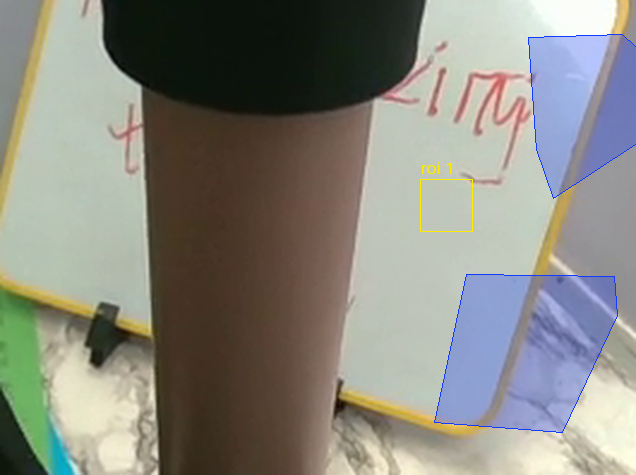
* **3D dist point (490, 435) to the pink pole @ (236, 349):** 53 centimeters
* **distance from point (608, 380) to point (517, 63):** 23 centimeters
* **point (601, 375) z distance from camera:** 65 centimeters
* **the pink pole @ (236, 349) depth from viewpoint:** 9 centimeters
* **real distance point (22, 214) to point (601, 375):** 40 centimeters
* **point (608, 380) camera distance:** 65 centimeters
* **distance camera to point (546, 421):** 61 centimeters
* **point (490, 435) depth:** 59 centimeters
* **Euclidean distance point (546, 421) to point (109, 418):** 28 centimeters
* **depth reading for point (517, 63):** 56 centimeters
